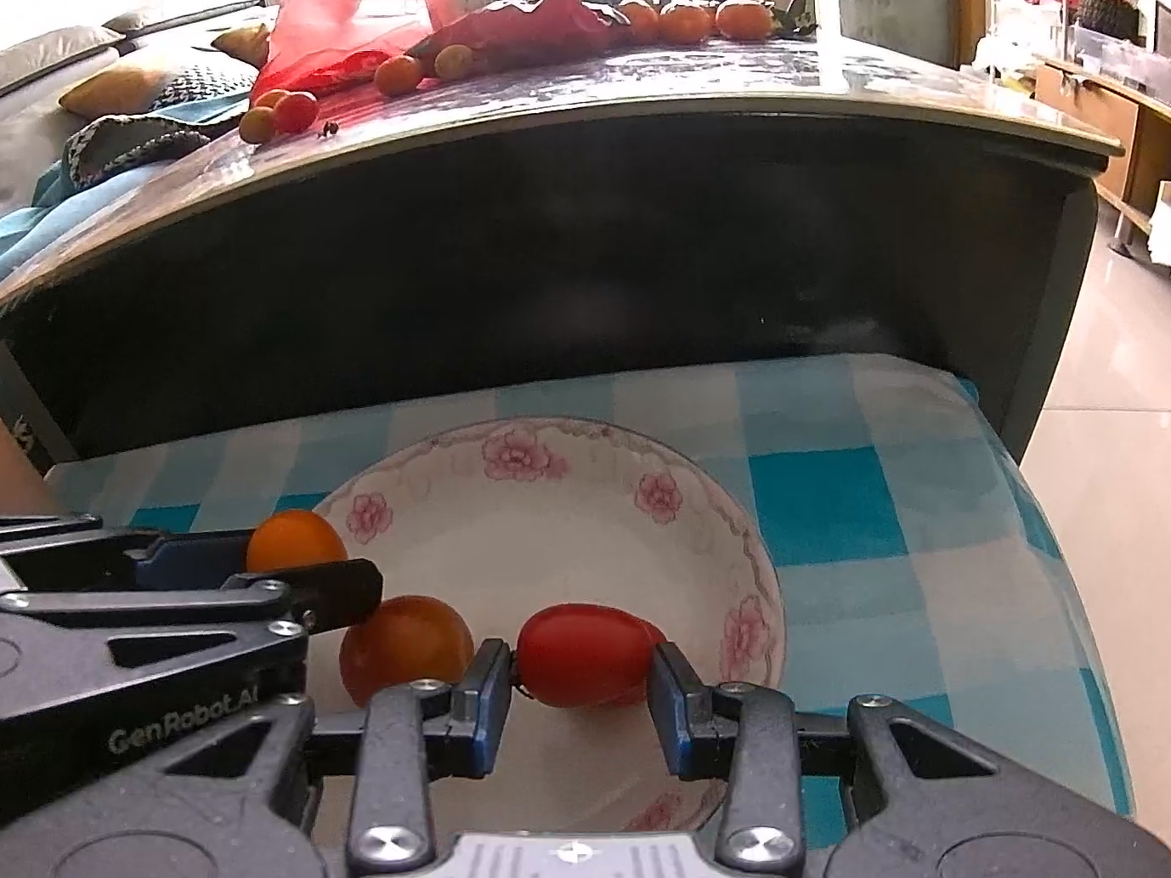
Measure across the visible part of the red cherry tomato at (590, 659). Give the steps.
True span ≈ 2.3 cm
Opposite edges: (589, 707), (592, 603)
Span in pixels = √((592 - 589)² + (707 - 603)²) = 104 px
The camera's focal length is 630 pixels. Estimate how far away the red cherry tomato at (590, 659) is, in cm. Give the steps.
Distance = focal length · true span / span in pixels = 630 · 2.3 / 104 = 13.9 cm
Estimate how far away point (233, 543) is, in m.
0.17
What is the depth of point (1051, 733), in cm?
15.4
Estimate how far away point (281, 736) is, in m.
0.08
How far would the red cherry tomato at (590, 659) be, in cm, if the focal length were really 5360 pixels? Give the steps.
Distance = focal length · true span / span in pixels = 5360 · 2.3 / 104 = 118.5 cm
